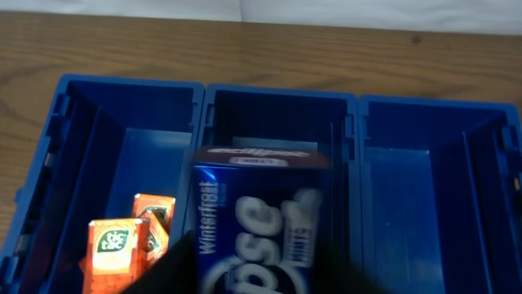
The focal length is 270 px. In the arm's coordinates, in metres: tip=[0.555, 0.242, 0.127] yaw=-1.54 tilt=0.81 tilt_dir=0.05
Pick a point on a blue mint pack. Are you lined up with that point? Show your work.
Blue mint pack: pixel (265, 220)
Spot straight below the gripper: (260, 231)
Error right in the image ~ 0.002 m
Error up in the image ~ 0.002 m
Image right, in the arm's axes = (cos(yaw), sin(yaw)) = (cos(-1.54), sin(-1.54)) = (0.031, -1.000)
Image up, in the arm's axes = (-sin(yaw), cos(yaw)) = (1.000, 0.031)
Move = error right * image right + error up * image up = 0.002 * (0.031, -1.000) + 0.002 * (1.000, 0.031) = (0.002, -0.002) m
New position = tip + move = (0.555, 0.242) + (0.002, -0.002) = (0.557, 0.240) m
Length of the move = sqrt(0.002**2 + (-0.002)**2) = 0.003 m
Lined up (within 0.02 m)? 0.003 < 0.02, so yes
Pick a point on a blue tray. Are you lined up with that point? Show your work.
Blue tray: pixel (358, 122)
Spot straight below the gripper: (260, 231)
Error right in the image ~ 0.060 m
Error up in the image ~ 0.068 m
Image right, in the arm's axes = (cos(yaw), sin(yaw)) = (cos(-1.54), sin(-1.54)) = (0.031, -1.000)
Image up, in the arm's axes = (-sin(yaw), cos(yaw)) = (1.000, 0.031)
Move = error right * image right + error up * image up = 0.060 * (0.031, -1.000) + 0.068 * (1.000, 0.031) = (0.070, -0.058) m
New position = tip + move = (0.555, 0.242) + (0.070, -0.058) = (0.625, 0.184) m
Length of the move = sqrt(0.070**2 + (-0.058)**2) = 0.091 m
Lined up (within 0.02 m)? 0.091 >= 0.02, so no
